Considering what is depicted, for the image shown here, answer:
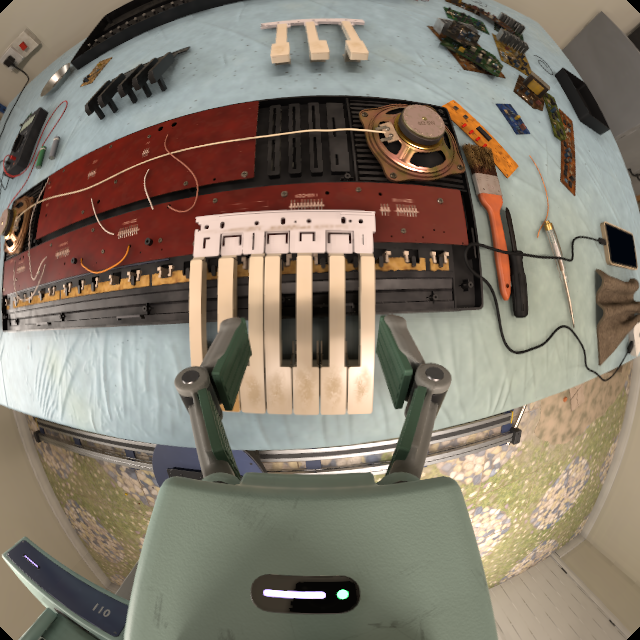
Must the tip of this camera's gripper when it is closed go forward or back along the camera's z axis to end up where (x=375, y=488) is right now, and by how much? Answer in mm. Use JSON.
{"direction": "back", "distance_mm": 87}

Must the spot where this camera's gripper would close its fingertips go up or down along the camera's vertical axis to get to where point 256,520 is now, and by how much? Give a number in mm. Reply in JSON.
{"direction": "down", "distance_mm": 27}

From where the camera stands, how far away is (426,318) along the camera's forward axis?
25.9cm

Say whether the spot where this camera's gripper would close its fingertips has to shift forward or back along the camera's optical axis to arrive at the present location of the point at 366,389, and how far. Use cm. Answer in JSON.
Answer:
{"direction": "forward", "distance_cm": 8.8}

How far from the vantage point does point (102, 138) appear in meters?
0.245

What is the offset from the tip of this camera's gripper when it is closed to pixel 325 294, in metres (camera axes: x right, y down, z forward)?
(0.009, -0.037, 0.113)

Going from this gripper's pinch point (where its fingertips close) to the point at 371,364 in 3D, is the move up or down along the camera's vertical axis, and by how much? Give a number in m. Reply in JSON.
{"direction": "down", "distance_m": 0.025}

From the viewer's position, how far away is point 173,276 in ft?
0.778

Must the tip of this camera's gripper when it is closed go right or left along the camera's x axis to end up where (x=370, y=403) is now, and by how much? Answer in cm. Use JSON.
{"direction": "right", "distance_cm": 4.8}

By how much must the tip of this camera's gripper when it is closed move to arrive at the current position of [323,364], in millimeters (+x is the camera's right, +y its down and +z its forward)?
(7, 26, 98)

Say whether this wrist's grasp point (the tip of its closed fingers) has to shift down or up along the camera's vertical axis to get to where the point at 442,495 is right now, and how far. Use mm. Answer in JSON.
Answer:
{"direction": "down", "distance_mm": 25}

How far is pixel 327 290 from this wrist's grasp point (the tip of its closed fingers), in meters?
0.120

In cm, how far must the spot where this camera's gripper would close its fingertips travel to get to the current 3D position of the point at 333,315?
8.9

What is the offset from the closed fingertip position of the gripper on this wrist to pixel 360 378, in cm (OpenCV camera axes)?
(3.8, 3.7, 8.7)

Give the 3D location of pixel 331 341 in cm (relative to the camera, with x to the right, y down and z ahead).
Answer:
(1.0, 1.8, 22.2)

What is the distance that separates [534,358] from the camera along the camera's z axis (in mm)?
263

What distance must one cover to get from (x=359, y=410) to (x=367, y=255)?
135 millimetres

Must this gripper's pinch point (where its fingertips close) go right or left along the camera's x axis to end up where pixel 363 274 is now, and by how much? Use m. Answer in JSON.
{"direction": "right", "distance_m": 0.040}
